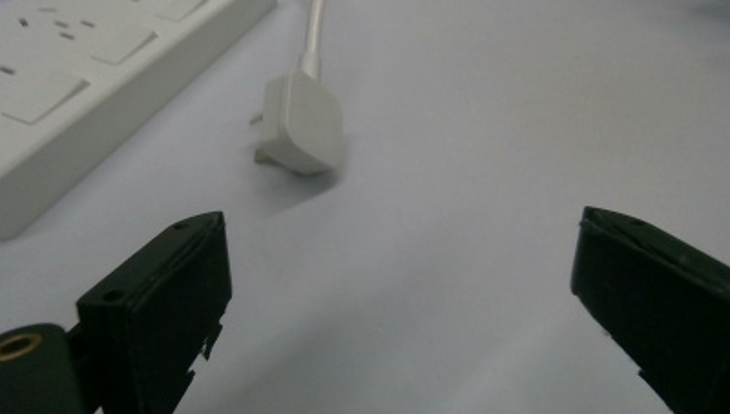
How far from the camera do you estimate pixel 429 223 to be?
170mm

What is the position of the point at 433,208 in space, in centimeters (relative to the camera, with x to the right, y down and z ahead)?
(3.0, 0.1, 17.5)

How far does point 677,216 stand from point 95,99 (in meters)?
0.268

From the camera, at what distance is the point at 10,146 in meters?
0.137

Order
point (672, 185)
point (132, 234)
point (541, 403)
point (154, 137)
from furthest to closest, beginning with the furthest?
point (672, 185) → point (154, 137) → point (132, 234) → point (541, 403)

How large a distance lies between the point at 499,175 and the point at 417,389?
111 mm

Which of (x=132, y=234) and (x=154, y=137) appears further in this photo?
(x=154, y=137)

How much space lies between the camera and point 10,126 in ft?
0.467

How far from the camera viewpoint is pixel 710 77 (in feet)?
0.938

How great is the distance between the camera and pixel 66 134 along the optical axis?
0.149m

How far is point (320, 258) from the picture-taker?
0.153 meters

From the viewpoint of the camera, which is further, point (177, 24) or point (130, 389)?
point (177, 24)

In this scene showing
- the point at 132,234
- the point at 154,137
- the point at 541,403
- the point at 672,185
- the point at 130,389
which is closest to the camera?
the point at 130,389

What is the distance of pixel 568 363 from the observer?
13.9 cm

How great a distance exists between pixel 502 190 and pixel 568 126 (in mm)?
75

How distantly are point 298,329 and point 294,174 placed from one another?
0.234 feet

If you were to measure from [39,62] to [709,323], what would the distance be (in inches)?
9.19

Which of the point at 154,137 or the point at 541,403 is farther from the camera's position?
the point at 154,137

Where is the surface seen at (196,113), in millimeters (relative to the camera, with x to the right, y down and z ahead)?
(-84, -46, 195)

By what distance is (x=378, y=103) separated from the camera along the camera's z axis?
0.219 m

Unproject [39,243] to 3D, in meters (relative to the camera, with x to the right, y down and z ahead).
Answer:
(-0.119, 0.013, 0.142)

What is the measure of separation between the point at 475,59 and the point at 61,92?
0.227 meters

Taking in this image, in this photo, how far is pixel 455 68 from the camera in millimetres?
250
